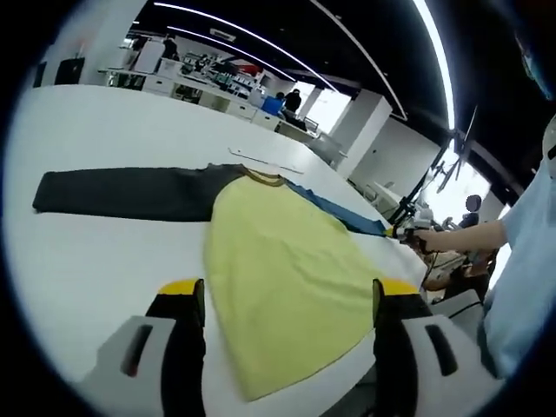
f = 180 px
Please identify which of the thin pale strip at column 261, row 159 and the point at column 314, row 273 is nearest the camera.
point at column 314, row 273
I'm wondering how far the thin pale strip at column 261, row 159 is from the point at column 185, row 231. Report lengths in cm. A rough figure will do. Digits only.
41
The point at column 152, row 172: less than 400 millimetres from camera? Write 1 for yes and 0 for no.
1
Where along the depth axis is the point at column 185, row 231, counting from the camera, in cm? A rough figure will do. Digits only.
21
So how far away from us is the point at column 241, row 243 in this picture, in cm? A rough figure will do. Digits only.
24
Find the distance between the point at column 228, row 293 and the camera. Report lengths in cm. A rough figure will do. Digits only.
17
